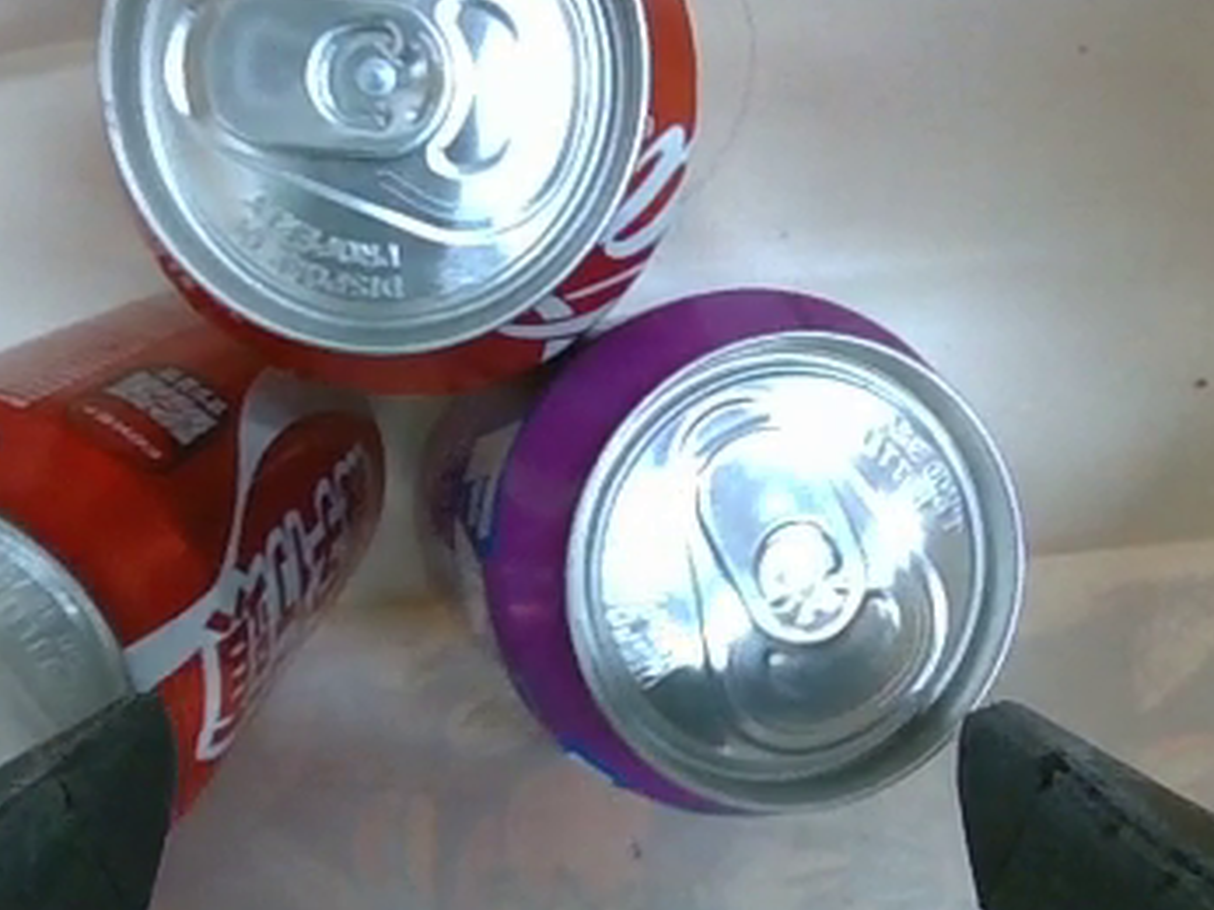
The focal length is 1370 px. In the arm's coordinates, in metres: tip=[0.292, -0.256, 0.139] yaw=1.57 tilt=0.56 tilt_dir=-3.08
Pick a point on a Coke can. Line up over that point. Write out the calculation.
Coke can: pixel (397, 54)
Spot straight below the gripper: (569, 734)
Error right in the picture ≈ -0.016 m
Error up in the picture ≈ 0.070 m
Picture right, in the arm's axes = (cos(yaw), sin(yaw)) = (cos(1.57), sin(1.57)) = (0.001, 1.000)
Picture up, in the arm's axes = (-sin(yaw), cos(yaw)) = (-1.000, 0.001)
Move = error right × picture right + error up × picture up = -0.016 × (0.001, 1.000) + 0.070 × (-1.000, 0.001) = (-0.070, -0.016) m
Target = tip + move = (0.292, -0.256) + (-0.070, -0.016) = (0.222, -0.272) m
Length of the move = √((-0.070)² + (-0.016)²) = 0.072 m
Lined up to begin with (within 0.02 m)? 0.072 ≥ 0.02, so no
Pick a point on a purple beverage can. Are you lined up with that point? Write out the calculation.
Purple beverage can: pixel (732, 547)
Spot straight below the gripper: (569, 734)
Error right in the picture ≈ 0.018 m
Error up in the picture ≈ 0.021 m
Picture right, in the arm's axes = (cos(yaw), sin(yaw)) = (cos(1.57), sin(1.57)) = (0.001, 1.000)
Picture up, in the arm's axes = (-sin(yaw), cos(yaw)) = (-1.000, 0.001)
Move = error right × picture right + error up × picture up = 0.018 × (0.001, 1.000) + 0.021 × (-1.000, 0.001) = (-0.021, 0.018) m
Target = tip + move = (0.292, -0.256) + (-0.021, 0.018) = (0.271, -0.238) m
Length of the move = √((-0.021)² + 0.018²) = 0.028 m
Lined up (within 0.02 m)? 0.028 ≥ 0.02, so no
